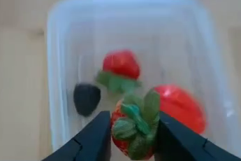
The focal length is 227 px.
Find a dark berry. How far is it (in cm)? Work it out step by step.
Position in the image: (87, 97)
Endpoints: (81, 115), (90, 84)
Size in the image = √((90 - 81)² + (115 - 84)²) = 32 px
True size ≈ 2.8 cm
Depth = focal length × true size / size in the image = 227 × 2.8 / 32 = 19.9 cm
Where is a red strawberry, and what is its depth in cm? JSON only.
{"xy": [133, 134], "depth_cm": 9.1}
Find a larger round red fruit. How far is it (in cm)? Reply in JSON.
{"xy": [182, 108], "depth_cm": 16.1}
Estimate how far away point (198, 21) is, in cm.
23.3
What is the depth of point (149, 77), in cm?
22.1
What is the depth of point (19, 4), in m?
0.22
